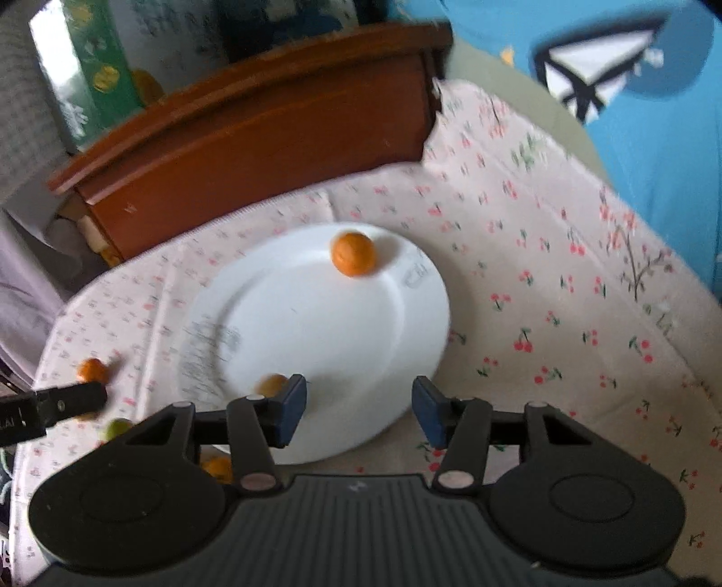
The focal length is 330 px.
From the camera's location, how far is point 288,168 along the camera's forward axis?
350 millimetres

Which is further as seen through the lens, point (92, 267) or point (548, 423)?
point (92, 267)

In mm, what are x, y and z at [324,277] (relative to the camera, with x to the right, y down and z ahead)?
(-26, -21, 269)

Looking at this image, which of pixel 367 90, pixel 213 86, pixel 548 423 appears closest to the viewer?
pixel 548 423

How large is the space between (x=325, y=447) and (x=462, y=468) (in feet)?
0.402

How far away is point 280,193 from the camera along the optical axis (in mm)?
372

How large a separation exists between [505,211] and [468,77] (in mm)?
136

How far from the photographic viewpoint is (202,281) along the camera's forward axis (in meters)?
0.310

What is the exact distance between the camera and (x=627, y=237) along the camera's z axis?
0.133 metres

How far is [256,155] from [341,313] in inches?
8.40

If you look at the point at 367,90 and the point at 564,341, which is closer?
the point at 564,341

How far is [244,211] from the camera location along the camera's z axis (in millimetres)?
371

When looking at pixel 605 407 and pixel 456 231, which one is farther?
pixel 456 231

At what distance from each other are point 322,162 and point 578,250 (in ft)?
0.915

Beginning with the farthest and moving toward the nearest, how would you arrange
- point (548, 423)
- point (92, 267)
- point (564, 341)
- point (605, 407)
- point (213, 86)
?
point (92, 267) > point (213, 86) > point (564, 341) > point (605, 407) > point (548, 423)

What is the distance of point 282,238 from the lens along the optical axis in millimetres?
299

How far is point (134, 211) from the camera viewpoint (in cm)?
34.0

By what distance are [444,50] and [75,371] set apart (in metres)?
0.539

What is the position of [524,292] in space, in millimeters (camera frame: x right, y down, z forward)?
(120, -7, 220)

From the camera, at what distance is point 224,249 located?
0.337m

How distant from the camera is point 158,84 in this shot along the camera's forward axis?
0.866 ft

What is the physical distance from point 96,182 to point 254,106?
8.53 inches

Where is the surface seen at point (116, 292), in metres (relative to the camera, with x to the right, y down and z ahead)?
(-0.303, -0.014, 0.346)
